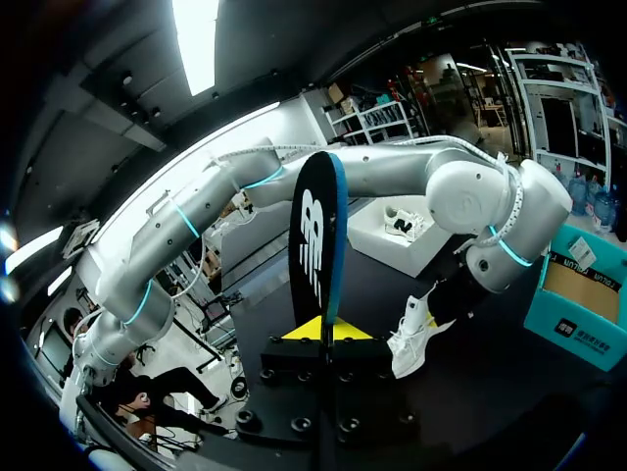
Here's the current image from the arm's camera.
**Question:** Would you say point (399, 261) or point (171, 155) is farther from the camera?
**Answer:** point (171, 155)

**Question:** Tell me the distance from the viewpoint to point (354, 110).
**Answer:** approximately 3.77 meters

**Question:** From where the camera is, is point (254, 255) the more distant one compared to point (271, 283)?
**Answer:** yes

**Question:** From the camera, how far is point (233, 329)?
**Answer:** approximately 1.72 meters

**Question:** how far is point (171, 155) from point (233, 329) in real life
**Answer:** approximately 4.11 meters

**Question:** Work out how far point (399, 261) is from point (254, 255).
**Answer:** approximately 1.09 meters

